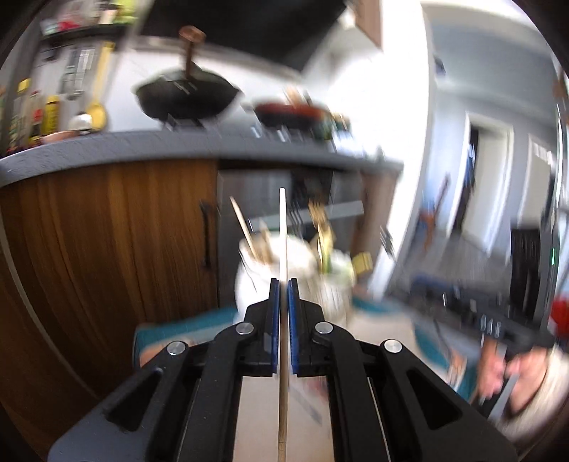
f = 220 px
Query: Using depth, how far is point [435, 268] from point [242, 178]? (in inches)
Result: 82.0 inches
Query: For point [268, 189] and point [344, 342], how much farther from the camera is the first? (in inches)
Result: 17.3 inches
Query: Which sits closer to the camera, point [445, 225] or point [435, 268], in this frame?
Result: Point [435, 268]
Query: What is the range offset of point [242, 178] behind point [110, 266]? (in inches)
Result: 5.5 inches
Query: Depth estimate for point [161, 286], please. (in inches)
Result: 15.8 inches
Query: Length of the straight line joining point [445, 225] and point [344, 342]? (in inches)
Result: 151.7 inches
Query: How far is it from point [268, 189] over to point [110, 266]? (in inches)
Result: 15.2 inches
